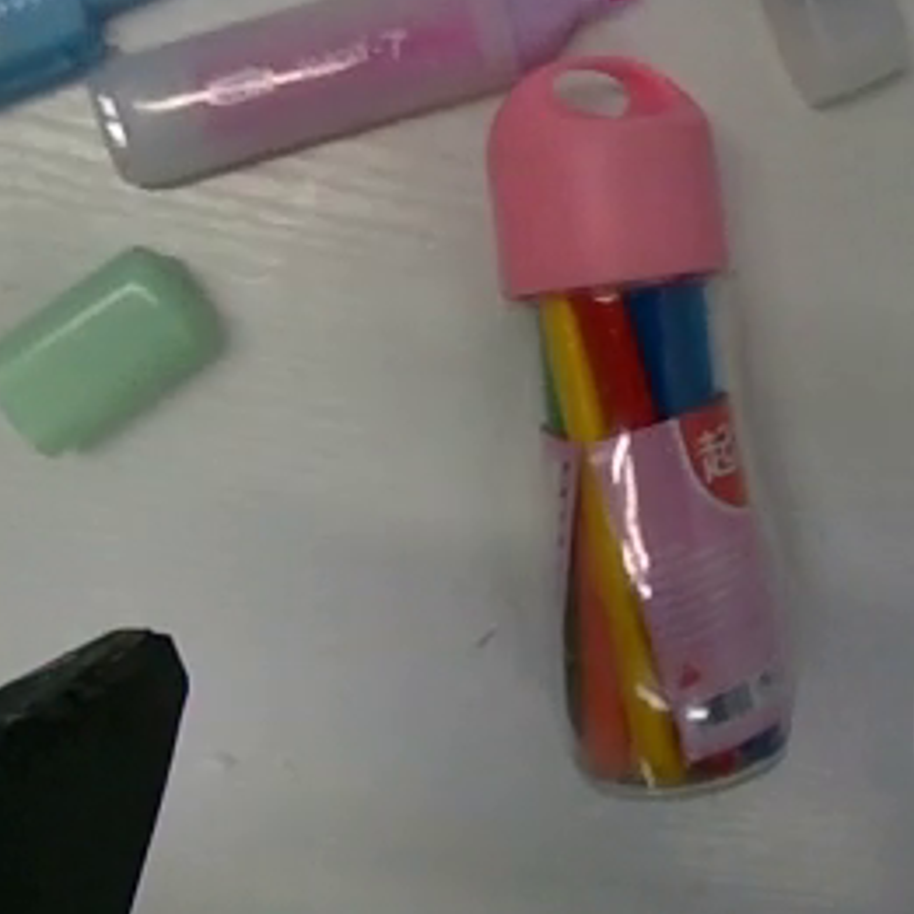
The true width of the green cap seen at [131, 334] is 26 millimeters.
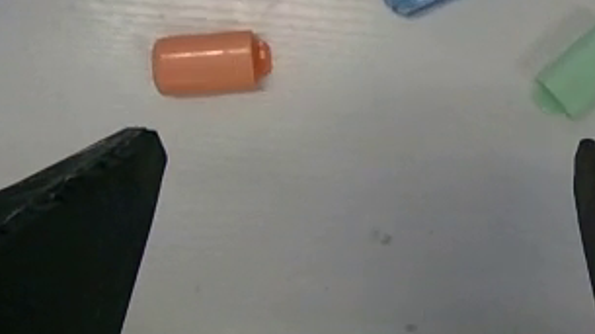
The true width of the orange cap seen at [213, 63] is 23 millimeters.
